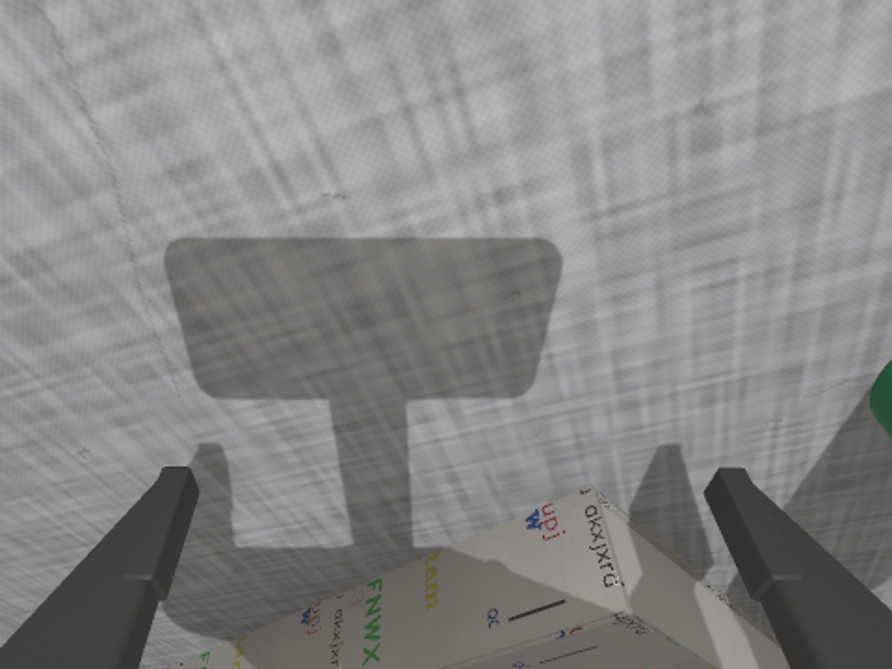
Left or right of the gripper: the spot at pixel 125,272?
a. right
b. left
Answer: b
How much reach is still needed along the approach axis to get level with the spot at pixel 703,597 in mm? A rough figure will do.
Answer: 13 mm.
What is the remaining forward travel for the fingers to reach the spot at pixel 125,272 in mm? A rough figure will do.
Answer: 17 mm.
